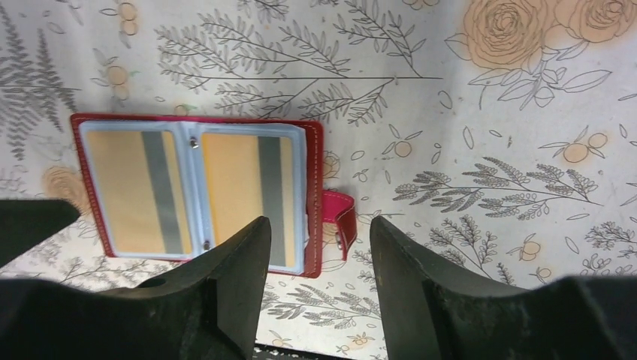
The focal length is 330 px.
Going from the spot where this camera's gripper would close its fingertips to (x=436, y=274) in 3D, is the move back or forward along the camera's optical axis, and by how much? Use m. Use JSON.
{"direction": "back", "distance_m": 0.070}

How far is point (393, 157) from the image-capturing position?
0.185 metres

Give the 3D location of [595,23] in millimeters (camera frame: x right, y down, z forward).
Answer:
(126, -74, 149)

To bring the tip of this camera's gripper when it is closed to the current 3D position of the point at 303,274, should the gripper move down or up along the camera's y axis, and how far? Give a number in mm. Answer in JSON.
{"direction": "down", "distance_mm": 43}

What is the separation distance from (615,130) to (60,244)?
368mm

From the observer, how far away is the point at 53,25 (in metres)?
0.185

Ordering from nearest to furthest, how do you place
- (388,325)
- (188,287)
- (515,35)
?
1. (188,287)
2. (388,325)
3. (515,35)

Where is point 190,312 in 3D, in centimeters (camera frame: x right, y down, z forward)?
(-2.5, 2.4, 6.1)

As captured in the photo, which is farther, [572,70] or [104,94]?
[104,94]

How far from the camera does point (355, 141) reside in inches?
7.28

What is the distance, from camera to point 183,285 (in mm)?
72

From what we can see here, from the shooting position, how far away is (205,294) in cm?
6.9

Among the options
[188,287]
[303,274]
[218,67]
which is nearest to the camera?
[188,287]

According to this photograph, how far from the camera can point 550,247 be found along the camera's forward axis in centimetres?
19.2

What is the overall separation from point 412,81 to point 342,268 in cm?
12.6

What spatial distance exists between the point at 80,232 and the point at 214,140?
0.144 metres

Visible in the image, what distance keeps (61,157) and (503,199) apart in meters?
0.284

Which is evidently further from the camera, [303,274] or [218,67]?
[303,274]

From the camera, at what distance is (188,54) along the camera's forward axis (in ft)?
0.592

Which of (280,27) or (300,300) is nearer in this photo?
(280,27)

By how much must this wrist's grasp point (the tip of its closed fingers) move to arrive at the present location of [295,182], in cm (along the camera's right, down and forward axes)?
(-1.4, -1.9, 4.2)

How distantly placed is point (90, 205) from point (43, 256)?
83 millimetres

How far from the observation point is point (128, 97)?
0.195m

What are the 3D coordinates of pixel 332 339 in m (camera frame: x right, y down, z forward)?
(0.008, 0.117, 0.243)

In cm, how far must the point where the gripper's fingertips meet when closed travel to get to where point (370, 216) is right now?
6.0

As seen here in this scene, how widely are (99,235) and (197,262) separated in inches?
7.27

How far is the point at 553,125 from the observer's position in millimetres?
167
